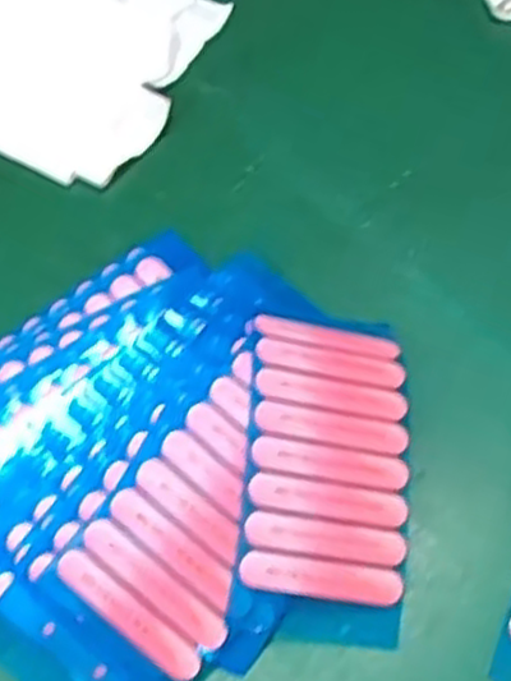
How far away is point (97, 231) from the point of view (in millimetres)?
351

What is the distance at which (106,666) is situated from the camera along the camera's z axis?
26.9 cm

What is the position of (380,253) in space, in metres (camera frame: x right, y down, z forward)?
(0.046, -0.032, 0.344)

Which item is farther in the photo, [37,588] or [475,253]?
[475,253]

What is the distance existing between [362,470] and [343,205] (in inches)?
4.63

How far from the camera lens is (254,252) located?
1.127 ft

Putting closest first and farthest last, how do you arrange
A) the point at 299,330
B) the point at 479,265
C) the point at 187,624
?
the point at 187,624 → the point at 299,330 → the point at 479,265

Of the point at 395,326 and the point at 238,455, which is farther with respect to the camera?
the point at 395,326

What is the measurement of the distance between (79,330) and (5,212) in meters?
0.070

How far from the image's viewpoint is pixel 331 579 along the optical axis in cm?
27.5

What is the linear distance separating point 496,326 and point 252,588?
0.133 metres

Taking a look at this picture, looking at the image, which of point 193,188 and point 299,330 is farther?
point 193,188

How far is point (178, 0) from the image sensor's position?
0.405m

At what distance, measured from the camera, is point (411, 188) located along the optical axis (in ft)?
1.180

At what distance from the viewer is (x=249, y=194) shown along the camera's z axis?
1.189 ft

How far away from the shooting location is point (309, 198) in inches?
14.22

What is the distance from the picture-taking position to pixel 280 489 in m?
0.276

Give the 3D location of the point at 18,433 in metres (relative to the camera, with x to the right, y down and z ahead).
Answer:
(-0.078, 0.031, 0.293)

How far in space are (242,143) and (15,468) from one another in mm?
167

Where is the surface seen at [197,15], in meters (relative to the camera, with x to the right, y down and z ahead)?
(-0.025, -0.141, 0.400)

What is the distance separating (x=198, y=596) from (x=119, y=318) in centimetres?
10.3

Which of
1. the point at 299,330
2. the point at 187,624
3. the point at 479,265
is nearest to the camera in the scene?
the point at 187,624

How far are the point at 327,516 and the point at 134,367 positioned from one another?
81mm
